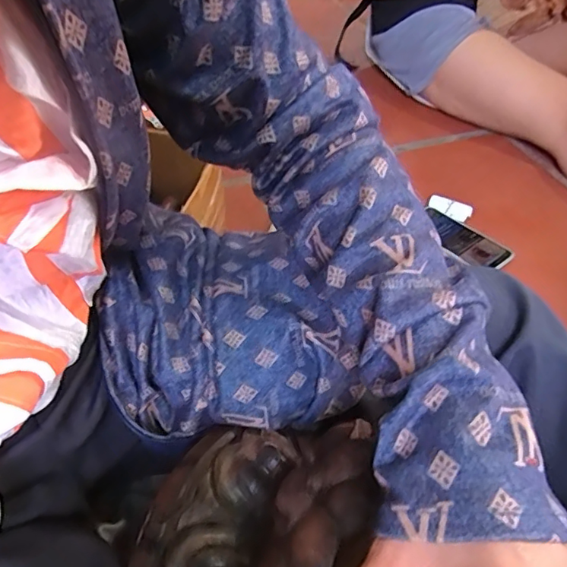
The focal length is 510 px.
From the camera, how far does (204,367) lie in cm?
32.3

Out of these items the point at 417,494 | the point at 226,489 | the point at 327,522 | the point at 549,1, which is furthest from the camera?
the point at 549,1

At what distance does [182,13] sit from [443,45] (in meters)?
0.879

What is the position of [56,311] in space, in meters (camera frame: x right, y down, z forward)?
(-0.121, 0.016, 0.274)

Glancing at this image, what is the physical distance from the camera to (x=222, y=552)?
27.2cm

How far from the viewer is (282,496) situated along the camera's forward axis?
25.8cm

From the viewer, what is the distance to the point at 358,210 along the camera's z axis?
0.894ft

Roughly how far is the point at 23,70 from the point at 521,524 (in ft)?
0.802

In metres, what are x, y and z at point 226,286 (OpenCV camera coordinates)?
(-0.039, 0.003, 0.352)

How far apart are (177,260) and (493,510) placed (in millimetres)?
260

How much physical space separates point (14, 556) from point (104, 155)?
0.203 m

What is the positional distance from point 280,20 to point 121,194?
0.410 feet

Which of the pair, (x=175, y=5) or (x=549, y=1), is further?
(x=549, y=1)

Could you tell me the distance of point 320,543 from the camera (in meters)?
0.230

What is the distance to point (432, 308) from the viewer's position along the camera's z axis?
0.776 feet

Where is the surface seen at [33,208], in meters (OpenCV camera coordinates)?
(-0.104, -0.031, 0.216)

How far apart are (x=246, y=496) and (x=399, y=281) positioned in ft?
0.507

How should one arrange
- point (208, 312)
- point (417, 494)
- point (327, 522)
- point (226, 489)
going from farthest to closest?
point (208, 312) → point (226, 489) → point (327, 522) → point (417, 494)

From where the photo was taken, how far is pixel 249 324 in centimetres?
33.0

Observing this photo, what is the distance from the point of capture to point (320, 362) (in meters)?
0.321

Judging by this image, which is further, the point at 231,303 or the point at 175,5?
the point at 231,303

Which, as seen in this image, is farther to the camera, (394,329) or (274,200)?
(274,200)

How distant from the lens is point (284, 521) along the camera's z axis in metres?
0.251
